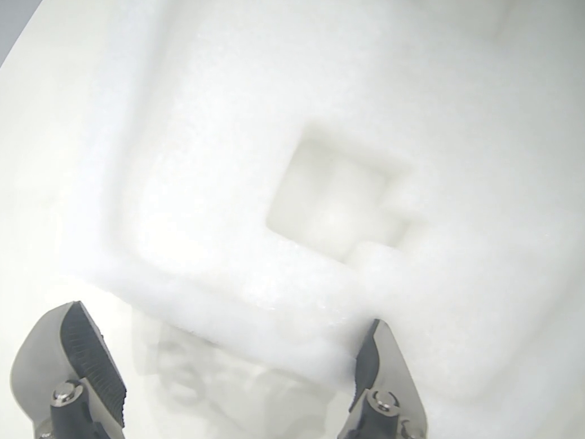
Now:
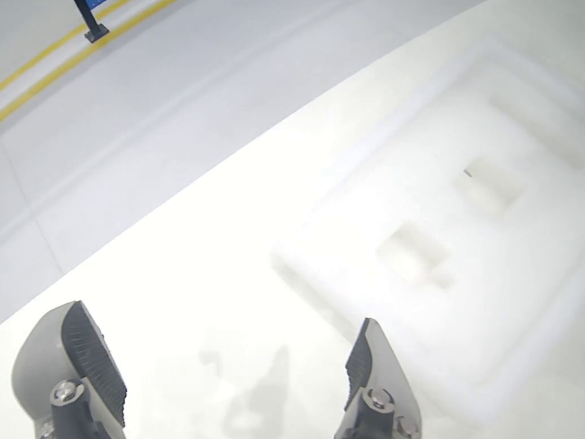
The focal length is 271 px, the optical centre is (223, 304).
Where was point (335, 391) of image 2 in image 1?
[226, 421]
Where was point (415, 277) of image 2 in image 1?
[282, 224]
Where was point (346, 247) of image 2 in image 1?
[165, 209]
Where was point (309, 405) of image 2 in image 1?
out of view
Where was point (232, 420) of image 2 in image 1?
out of view
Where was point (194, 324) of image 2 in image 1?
hidden
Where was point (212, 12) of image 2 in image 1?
out of view
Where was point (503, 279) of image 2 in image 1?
[437, 172]
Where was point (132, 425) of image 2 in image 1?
out of view
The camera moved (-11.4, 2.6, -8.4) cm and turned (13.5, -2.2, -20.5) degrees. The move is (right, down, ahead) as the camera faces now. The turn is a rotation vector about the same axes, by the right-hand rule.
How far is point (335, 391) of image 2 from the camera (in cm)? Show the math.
Match in image 1: (226, 421)
Lens distortion: small
Corrected for the turn = (226, 421) rotated by (-13.5, 2.2, 20.5) degrees = (178, 500)
Disparity in x = 178 - 335 = -157 px
Pixels from centre = 178 - 223 = -45 px
Depth = (focal length * move right - pixels from centre * move ahead) / disparity = (271 * (-11.4) - (-45) * (-8.4)) / (-157) = (-3089.4 - 378) / (-157) = -3467.4 / (-157) = 22.1 cm
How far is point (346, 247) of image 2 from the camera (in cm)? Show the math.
Match in image 1: (165, 209)
Lens distortion: small
Corrected for the turn = (165, 209) rotated by (-13.5, 2.2, 20.5) degrees = (202, 264)
Disparity in x = 202 - 346 = -144 px
Pixels from centre = 202 - 223 = -21 px
Depth = (focal length * move right - pixels from centre * move ahead) / disparity = (271 * (-11.4) - (-21) * (-8.4)) / (-144) = (-3089.4 - 176.4) / (-144) = -3265.8 / (-144) = 22.7 cm
